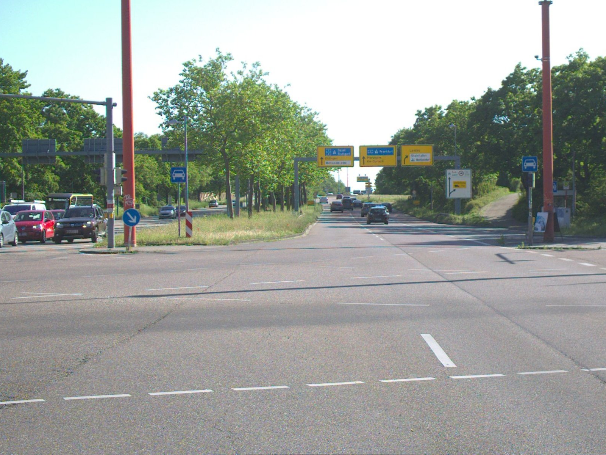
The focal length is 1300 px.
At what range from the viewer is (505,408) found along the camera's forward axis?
10.3 meters

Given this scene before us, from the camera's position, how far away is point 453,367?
12655mm

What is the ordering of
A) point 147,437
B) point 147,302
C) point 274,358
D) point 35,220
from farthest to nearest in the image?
point 35,220, point 147,302, point 274,358, point 147,437

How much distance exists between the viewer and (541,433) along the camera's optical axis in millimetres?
9010

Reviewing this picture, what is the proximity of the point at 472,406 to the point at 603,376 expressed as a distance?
2.36 metres

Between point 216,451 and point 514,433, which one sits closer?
point 216,451

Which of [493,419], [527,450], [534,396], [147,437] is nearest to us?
[527,450]

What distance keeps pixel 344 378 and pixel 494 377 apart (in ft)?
4.61

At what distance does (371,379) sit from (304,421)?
2211 millimetres

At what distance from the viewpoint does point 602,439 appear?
891 cm

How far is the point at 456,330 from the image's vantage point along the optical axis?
53.2 ft

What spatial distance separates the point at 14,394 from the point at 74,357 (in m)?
2.31

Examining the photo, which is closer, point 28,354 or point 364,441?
point 364,441

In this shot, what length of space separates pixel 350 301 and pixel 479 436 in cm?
1174

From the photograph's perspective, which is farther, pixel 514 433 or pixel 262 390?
pixel 262 390

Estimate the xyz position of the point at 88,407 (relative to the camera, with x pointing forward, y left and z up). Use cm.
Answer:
(1020, 168, -140)

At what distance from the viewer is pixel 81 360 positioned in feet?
42.9

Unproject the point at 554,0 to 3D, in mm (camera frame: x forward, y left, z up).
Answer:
(54459, -10577, 9464)

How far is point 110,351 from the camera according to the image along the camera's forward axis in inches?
542

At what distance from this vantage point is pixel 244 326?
54.7 feet

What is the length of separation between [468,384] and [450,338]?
3.76 meters

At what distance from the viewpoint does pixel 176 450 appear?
8410mm

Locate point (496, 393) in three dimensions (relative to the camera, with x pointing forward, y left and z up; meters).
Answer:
(11.02, -1.64, -1.40)
